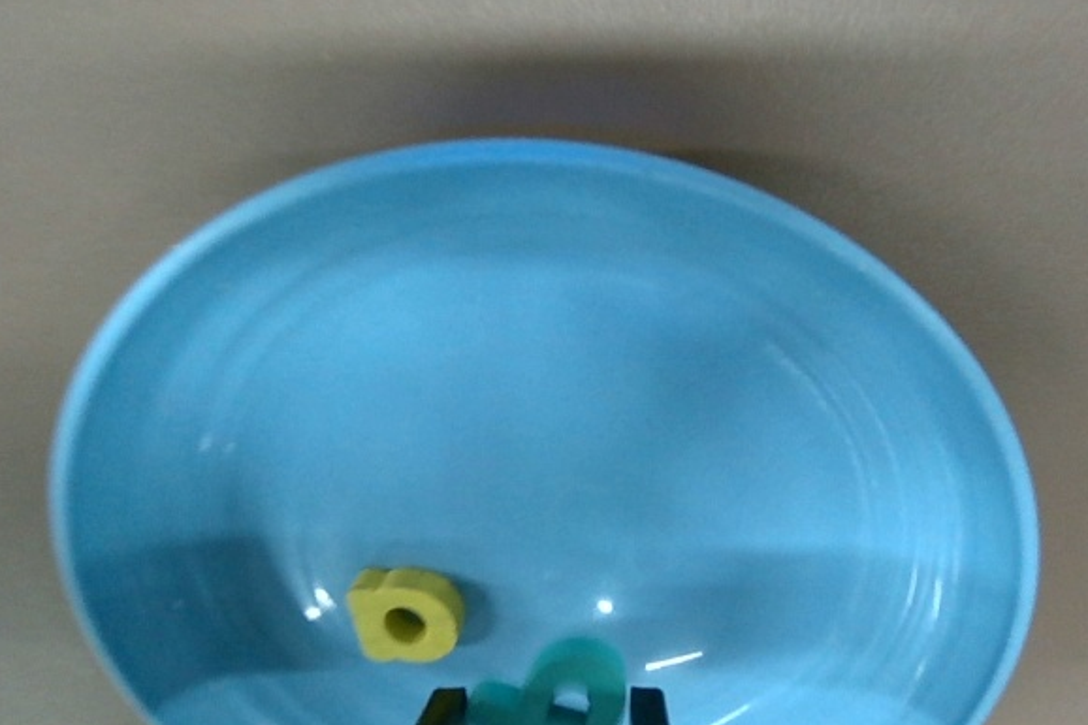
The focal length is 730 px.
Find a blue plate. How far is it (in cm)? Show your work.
Location: (548, 370)
Opposite edges: (53, 475), (1026, 475)
Apparent size = 1026 - 53 = 973 px
Physical size ≈ 17.7 cm
Depth = focal length * physical size / apparent size = 730 * 17.7 / 973 = 13.3 cm
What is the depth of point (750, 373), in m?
0.14
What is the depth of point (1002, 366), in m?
0.15
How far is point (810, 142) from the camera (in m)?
0.13
